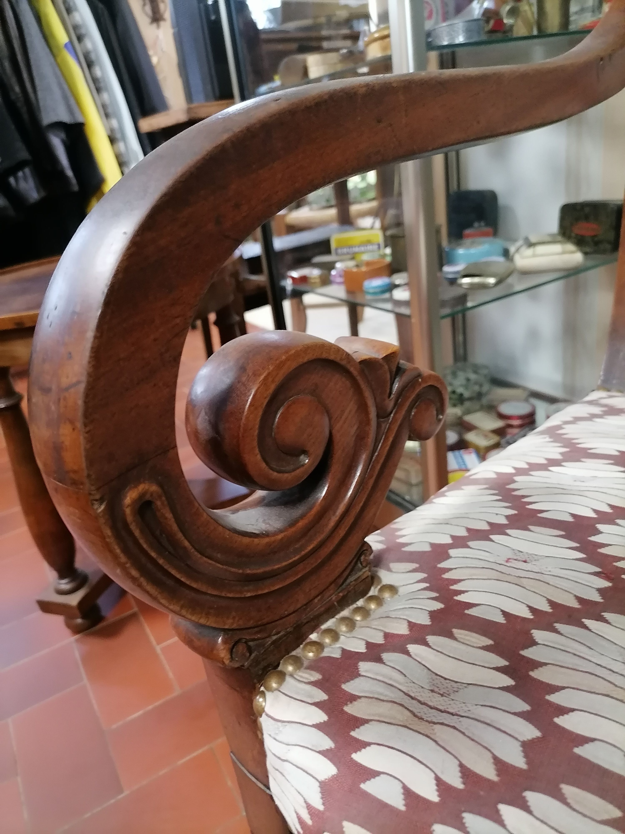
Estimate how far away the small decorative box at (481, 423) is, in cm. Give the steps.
Opposite edges: (462, 417), (505, 426)
Physical span ~ 10.8 cm
Apparent span = sqrt((505 - 462)**2 + (426 - 417)**2) = 44 px
Focal length ~ 630 px
Distance = focal length * physical span / apparent span = 630 * 10.8 / 44 = 154.6 cm
